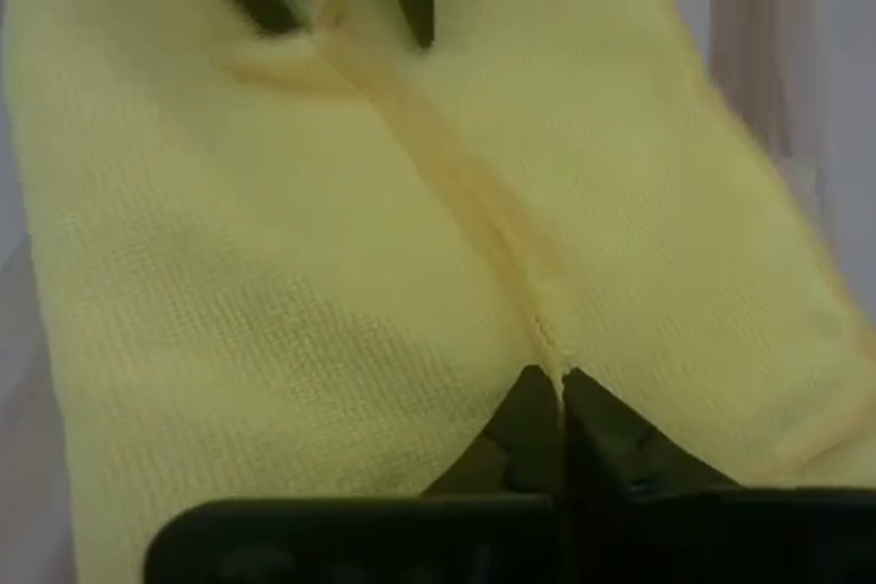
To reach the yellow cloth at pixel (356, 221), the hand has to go left.
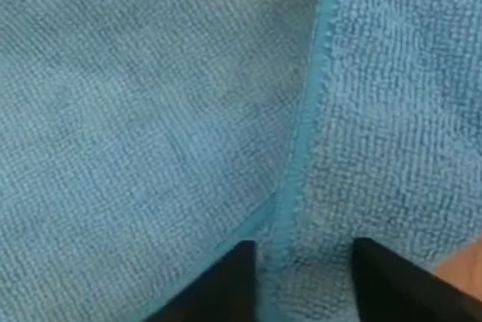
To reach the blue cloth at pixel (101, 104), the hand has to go left.
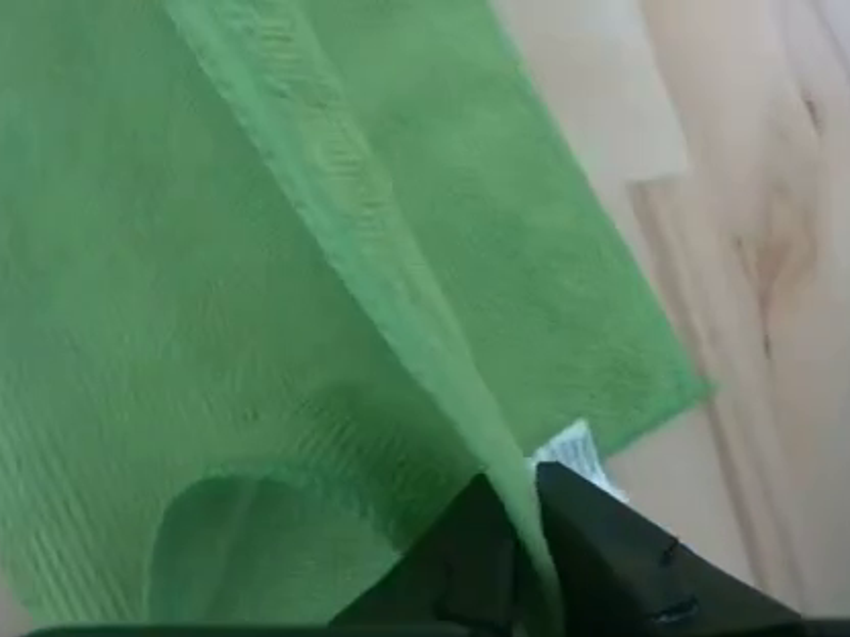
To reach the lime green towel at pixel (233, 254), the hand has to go left.
